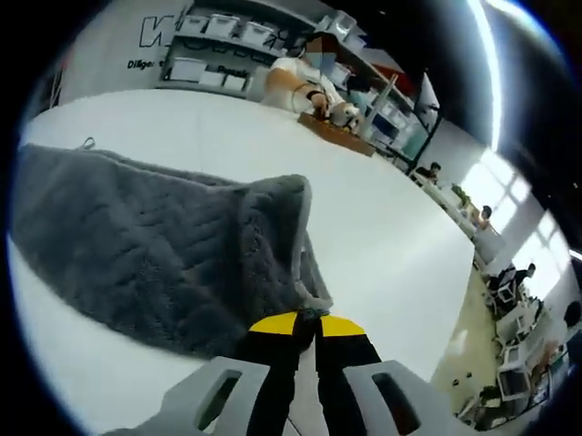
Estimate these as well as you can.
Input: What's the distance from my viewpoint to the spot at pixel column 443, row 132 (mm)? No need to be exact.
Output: 3736 mm
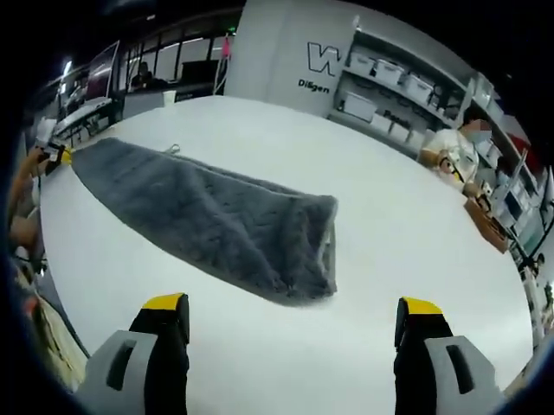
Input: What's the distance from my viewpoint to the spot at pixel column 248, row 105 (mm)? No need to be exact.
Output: 804 mm
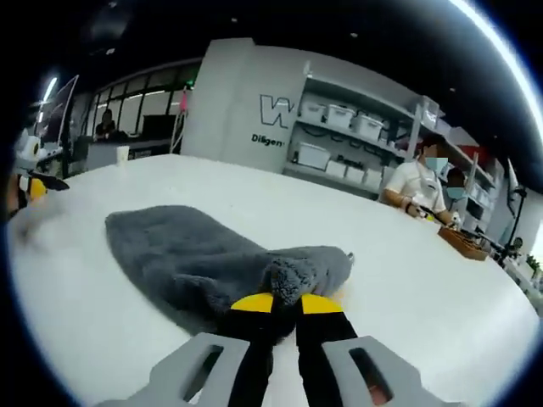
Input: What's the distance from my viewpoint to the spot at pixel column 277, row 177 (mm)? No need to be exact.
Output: 888 mm
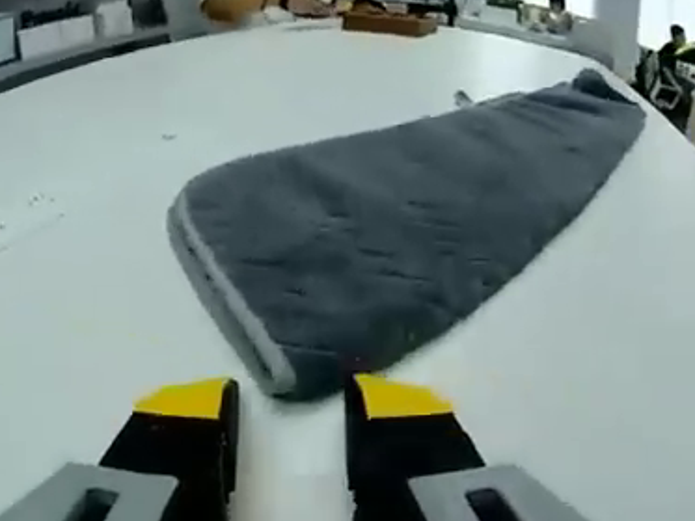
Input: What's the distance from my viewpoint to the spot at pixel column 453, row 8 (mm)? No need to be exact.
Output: 1700 mm
